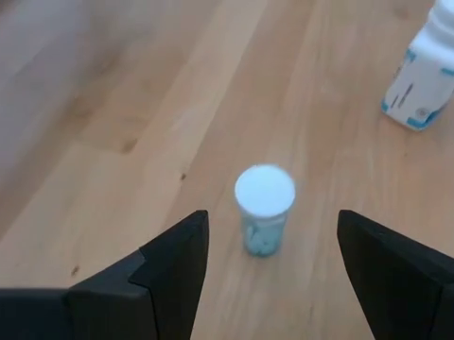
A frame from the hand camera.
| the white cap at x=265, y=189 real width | 26 mm |
